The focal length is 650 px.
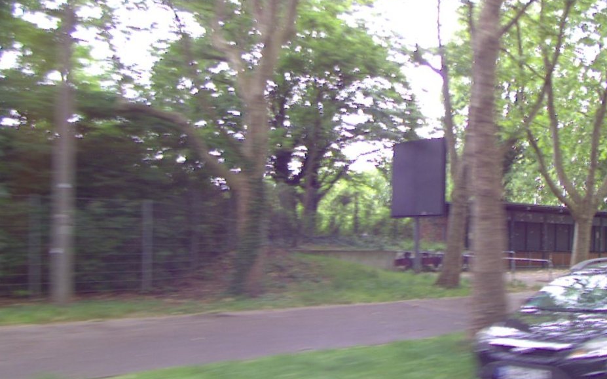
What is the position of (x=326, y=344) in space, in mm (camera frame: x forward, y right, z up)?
(9747, 345, -2271)

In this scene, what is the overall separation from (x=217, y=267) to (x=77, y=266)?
463 centimetres

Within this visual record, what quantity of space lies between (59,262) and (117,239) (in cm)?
258

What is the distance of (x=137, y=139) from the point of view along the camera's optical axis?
66.1 feet

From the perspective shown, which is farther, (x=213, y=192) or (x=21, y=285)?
(x=213, y=192)

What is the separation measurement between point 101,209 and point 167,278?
8.48 feet

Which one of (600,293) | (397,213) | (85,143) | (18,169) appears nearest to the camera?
(600,293)

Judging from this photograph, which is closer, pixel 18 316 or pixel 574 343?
pixel 574 343

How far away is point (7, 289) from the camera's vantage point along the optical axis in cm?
1407

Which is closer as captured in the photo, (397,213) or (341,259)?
(341,259)

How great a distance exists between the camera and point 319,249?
24.1m

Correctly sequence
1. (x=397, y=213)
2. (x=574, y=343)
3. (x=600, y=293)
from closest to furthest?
(x=574, y=343) → (x=600, y=293) → (x=397, y=213)

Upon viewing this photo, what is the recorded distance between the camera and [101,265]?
1580cm

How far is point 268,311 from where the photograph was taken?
1313 centimetres

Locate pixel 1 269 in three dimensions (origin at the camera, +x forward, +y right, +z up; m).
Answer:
(14.28, -6.50, -1.67)

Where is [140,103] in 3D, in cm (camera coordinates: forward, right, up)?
(1563, -380, 191)

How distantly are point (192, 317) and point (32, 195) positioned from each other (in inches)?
239

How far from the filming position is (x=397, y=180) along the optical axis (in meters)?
25.2

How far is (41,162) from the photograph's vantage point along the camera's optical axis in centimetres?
1611

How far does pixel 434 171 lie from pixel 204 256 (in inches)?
367

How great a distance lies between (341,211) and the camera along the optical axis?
1264 inches

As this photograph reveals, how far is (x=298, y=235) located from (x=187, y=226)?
9236 millimetres

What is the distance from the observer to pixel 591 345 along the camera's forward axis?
5832 millimetres
